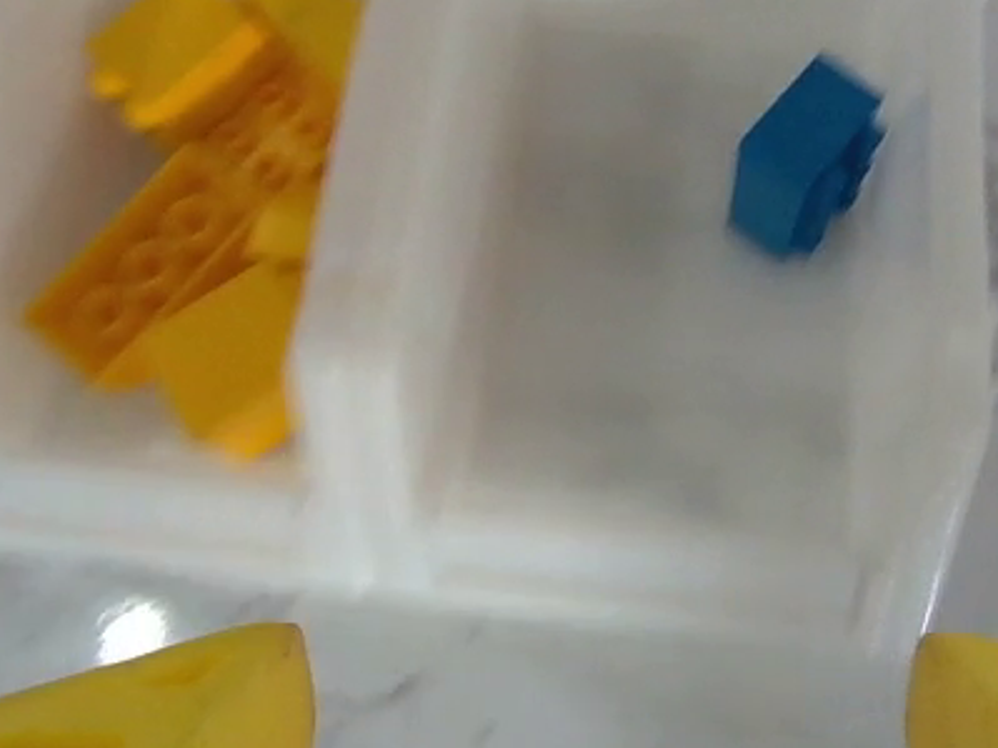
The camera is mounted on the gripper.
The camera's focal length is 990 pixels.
Input: If the robot collected items in top-down order as shown in the photo, which of the blue lego at pixel <809, 153> or the yellow lego at pixel <218, 348> would be collected later?
Output: the yellow lego
Input: If the image were flipped only top to bottom, which side of the blue lego at pixel <809, 153> would the yellow lego at pixel <218, 348> be on, left or right?
Output: left
Input: In the camera image, with column numbers increasing rightward, does the yellow lego at pixel <218, 348> have a smaller or larger column number than the gripper?
Output: smaller
Input: If this image were a map with north pointing up, which of the yellow lego at pixel <218, 348> or the blue lego at pixel <809, 153> would lie further north?
Output: the blue lego
Input: If the robot turns its camera a little to the right, does the blue lego at pixel <809, 153> move toward the middle of the view?
Output: yes
